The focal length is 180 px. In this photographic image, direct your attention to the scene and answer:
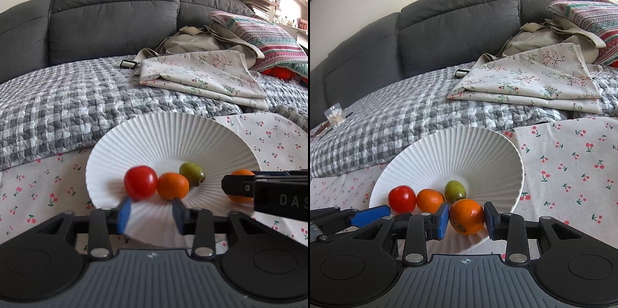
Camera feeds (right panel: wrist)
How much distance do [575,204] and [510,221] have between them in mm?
142

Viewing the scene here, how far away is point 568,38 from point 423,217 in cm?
50.3

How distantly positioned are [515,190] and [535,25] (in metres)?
0.630

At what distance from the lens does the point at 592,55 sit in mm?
308

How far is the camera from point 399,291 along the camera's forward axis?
0.037 meters

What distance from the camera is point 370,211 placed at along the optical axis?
0.577ft

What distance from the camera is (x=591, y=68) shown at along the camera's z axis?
0.307 m

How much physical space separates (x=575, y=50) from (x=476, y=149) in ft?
1.157

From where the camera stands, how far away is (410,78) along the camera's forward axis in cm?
71.4

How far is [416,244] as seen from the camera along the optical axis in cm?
6.3

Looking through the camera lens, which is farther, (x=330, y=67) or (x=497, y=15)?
(x=330, y=67)

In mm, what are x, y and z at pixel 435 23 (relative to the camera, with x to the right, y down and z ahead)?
(-131, -586, 629)

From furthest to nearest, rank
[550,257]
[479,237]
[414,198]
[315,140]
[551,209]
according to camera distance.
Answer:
1. [315,140]
2. [414,198]
3. [551,209]
4. [479,237]
5. [550,257]

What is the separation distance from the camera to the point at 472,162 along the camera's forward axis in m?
0.260

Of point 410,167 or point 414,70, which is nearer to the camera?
point 410,167

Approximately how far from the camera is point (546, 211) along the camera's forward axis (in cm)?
18.3

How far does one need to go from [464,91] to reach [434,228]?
11.88 inches

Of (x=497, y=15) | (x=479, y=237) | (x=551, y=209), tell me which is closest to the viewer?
(x=479, y=237)

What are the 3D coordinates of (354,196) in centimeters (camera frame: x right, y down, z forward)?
(-22.3, 8.2, 30.4)

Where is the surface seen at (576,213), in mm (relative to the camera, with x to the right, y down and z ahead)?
(130, 67, 165)

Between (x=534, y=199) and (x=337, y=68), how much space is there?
3.847 ft

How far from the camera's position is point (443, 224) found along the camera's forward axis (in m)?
0.103

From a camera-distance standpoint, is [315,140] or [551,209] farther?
[315,140]
